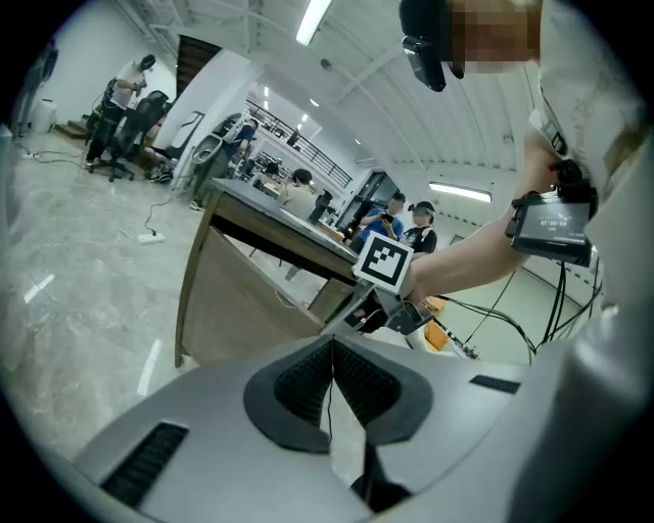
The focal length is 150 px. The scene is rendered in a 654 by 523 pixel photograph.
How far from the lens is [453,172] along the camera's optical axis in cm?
208.8

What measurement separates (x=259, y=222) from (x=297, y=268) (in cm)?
17.3

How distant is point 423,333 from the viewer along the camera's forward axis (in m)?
2.180

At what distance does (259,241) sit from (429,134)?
296.8 centimetres

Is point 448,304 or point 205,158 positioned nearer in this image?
point 205,158

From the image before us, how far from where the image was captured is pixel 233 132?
1.446m

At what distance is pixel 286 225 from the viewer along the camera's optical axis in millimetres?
352

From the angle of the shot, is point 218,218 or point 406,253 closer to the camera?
point 406,253

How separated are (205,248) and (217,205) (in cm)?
10.1

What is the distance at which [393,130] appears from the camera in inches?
86.41

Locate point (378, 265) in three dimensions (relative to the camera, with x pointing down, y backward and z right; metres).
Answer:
(0.009, -0.215, 0.070)

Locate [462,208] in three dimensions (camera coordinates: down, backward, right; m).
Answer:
(-1.160, -2.836, 3.064)

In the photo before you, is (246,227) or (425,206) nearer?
(246,227)

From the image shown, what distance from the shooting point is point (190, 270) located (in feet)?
1.002

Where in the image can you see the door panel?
(240, 305)

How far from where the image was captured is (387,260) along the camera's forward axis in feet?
0.700

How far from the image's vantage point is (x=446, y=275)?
22.8 cm

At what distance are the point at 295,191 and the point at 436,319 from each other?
3899 millimetres
